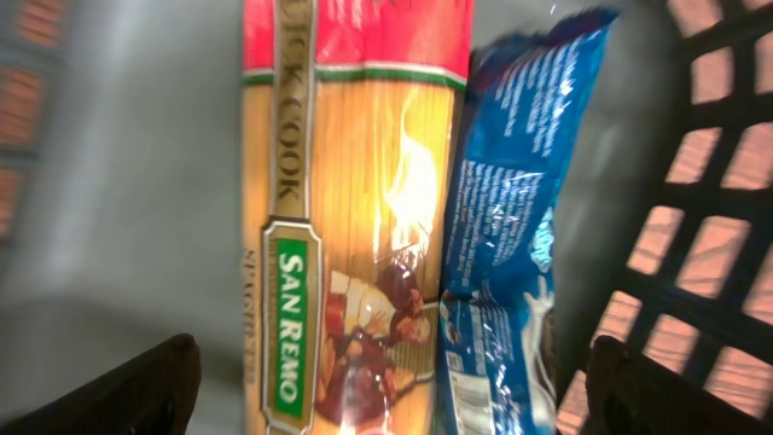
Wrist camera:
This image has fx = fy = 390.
Horizontally, the pasta packet @ (x=355, y=62) is offset from the gripper to the left.
Measured from the camera, the blue packet @ (x=535, y=71) is 12.3 centimetres away.
Projected onto the approach axis, the distance from the fingertips to the pasta packet @ (x=355, y=62) comes to 6.9 centimetres.
Relative to where the gripper currently aims, the blue packet @ (x=535, y=71) lies 4.7 centimetres to the right and 6.0 centimetres up.
